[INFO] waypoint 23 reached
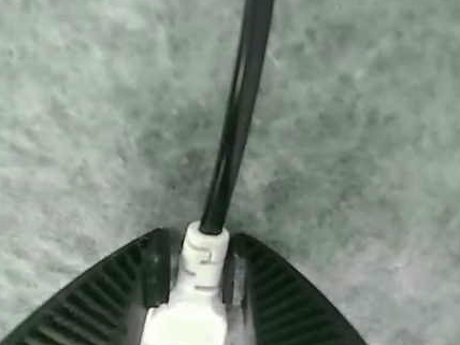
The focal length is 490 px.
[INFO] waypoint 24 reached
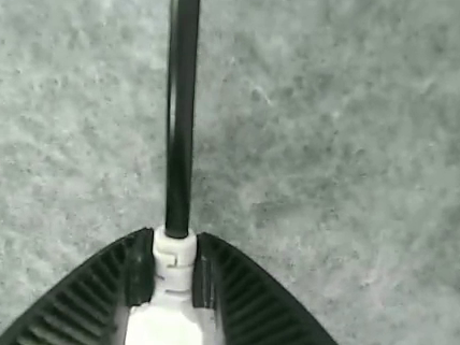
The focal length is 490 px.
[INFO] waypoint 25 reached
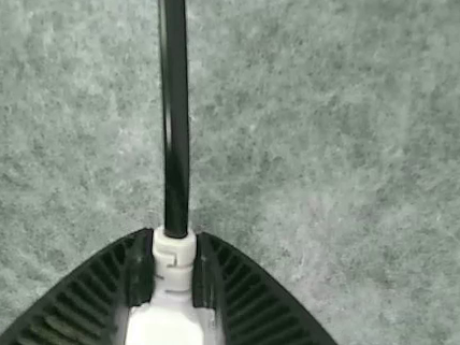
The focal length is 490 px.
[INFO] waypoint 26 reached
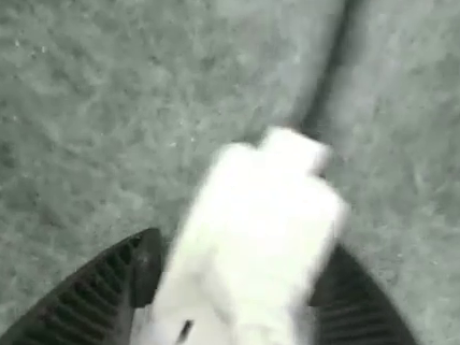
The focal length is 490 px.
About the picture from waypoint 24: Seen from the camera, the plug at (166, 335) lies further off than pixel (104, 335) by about four centimetres.
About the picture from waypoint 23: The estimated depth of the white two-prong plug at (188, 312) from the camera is twelve centimetres.
